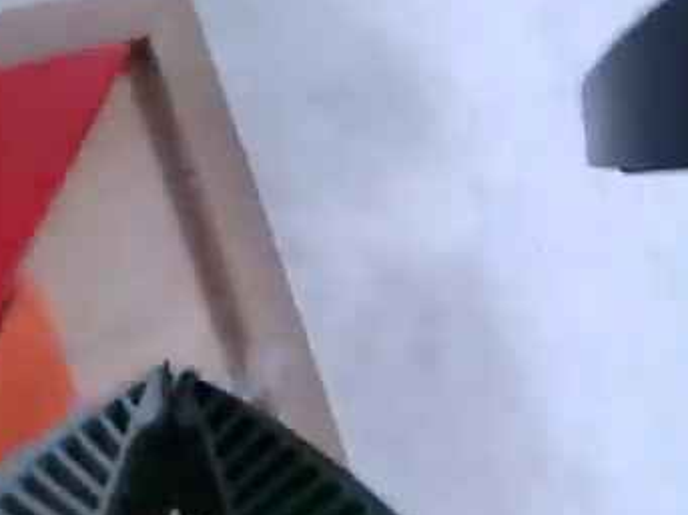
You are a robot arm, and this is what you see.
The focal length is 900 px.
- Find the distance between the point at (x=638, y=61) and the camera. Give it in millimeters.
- 100 mm
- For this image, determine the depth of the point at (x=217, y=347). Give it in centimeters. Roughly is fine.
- 15 cm
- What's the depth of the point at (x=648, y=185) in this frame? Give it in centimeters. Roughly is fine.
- 20 cm
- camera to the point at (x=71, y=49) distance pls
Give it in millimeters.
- 140 mm
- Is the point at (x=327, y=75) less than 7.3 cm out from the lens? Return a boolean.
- false
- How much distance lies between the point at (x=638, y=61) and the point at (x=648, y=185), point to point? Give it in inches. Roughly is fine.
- 4 in
